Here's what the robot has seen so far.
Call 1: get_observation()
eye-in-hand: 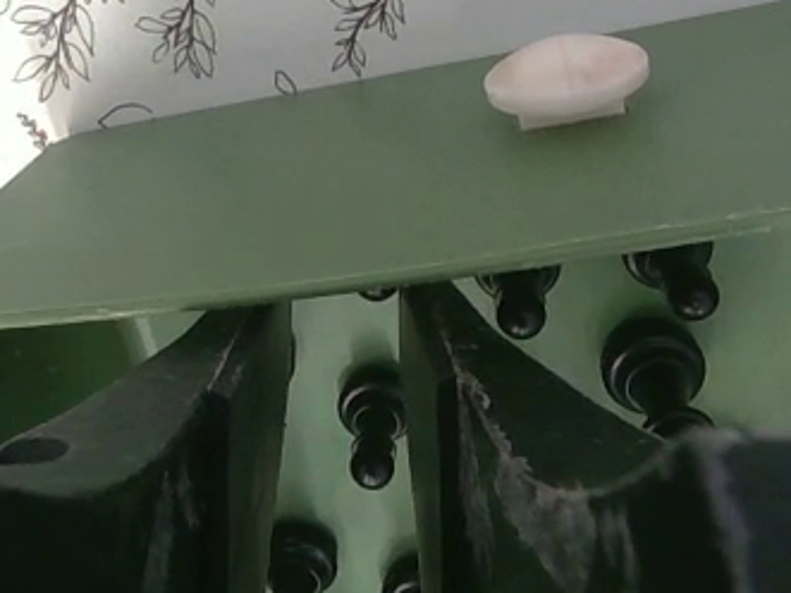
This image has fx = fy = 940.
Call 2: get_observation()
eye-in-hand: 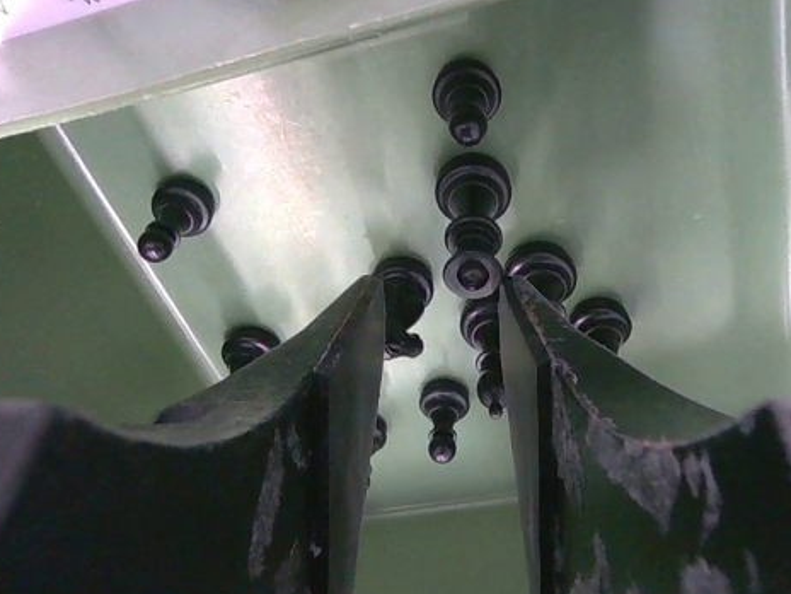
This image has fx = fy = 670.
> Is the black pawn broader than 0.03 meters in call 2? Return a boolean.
false
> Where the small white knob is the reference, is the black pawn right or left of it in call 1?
left
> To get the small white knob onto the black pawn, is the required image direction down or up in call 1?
down
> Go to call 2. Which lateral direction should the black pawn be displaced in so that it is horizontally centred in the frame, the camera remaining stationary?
right
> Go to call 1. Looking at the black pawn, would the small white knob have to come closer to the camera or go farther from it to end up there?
farther
